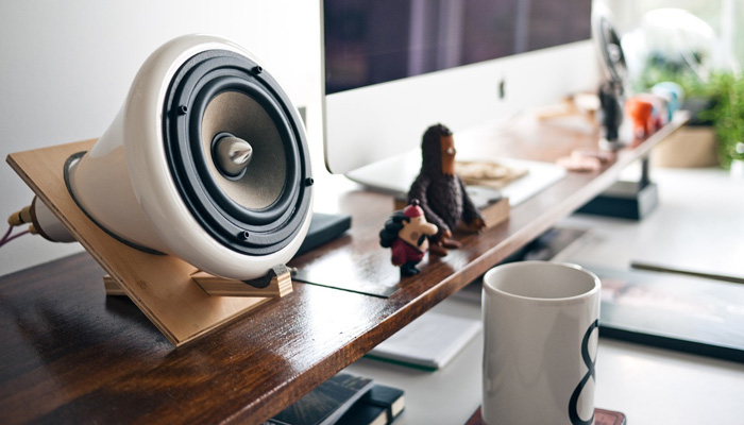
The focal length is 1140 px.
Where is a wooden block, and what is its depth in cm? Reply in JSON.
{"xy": [127, 261], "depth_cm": 83.6}
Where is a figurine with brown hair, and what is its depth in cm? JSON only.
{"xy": [442, 189], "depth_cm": 99.2}
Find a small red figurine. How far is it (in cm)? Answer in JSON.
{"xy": [407, 237], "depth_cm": 91.5}
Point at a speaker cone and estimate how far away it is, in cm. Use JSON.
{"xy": [203, 163], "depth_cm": 77.8}
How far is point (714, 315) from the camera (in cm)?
110.7
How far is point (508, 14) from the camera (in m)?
1.290
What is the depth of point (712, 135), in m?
2.039
